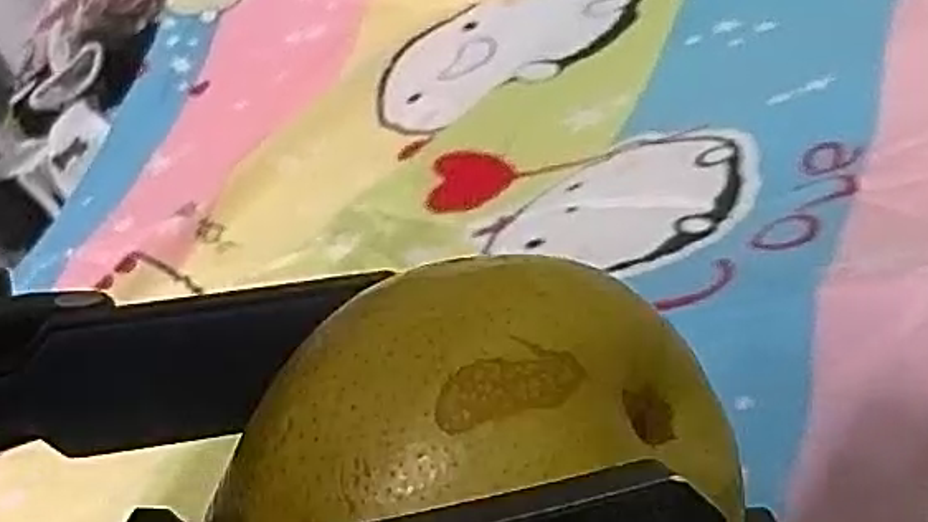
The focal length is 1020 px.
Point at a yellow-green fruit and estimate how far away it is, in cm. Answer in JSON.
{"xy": [461, 380], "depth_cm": 9.1}
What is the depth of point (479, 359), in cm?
9.2
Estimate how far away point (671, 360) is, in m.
0.100
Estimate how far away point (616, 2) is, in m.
0.530
